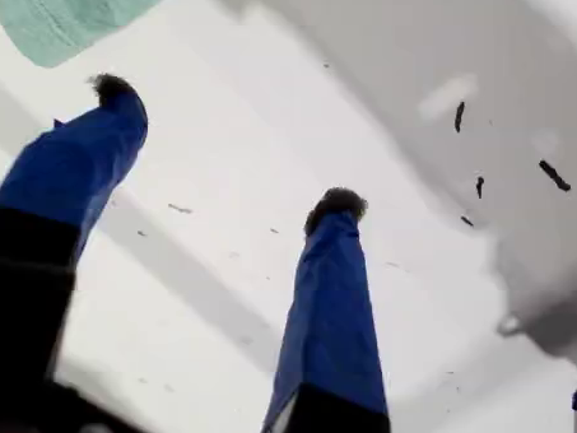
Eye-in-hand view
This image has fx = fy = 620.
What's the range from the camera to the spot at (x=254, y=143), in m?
Somewhere near 0.243 meters.
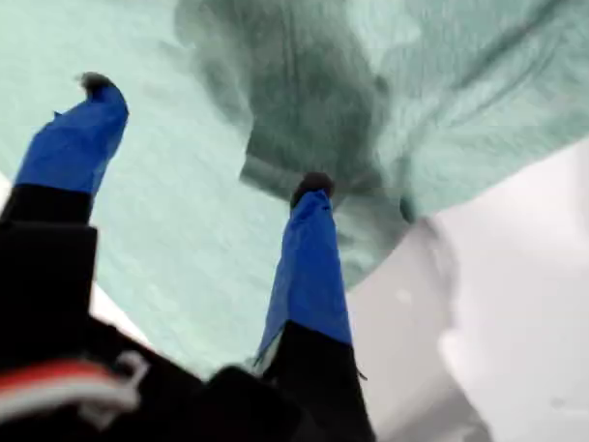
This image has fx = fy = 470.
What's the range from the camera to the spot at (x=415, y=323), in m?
Somewhere near 0.263 meters.
